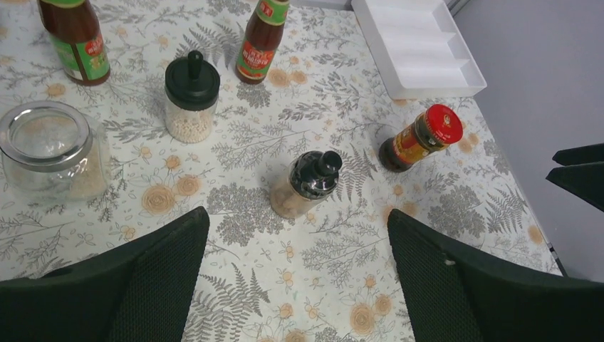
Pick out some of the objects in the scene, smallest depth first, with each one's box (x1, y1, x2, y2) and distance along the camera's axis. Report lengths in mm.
clear glass jar: [0, 101, 111, 204]; 278 mm
brown sauce bottle: [38, 0, 110, 86]; 325 mm
glass shaker bottle: [165, 51, 220, 143]; 349 mm
glass shaker bottle: [270, 151, 343, 219]; 357 mm
clear glass jar: [165, 95, 218, 143]; 395 mm
clear glass jar: [269, 174, 326, 219]; 406 mm
brown sauce bottle: [235, 0, 290, 84]; 416 mm
jar with red lid: [379, 104, 463, 172]; 441 mm
white plastic tray: [352, 0, 486, 99]; 730 mm

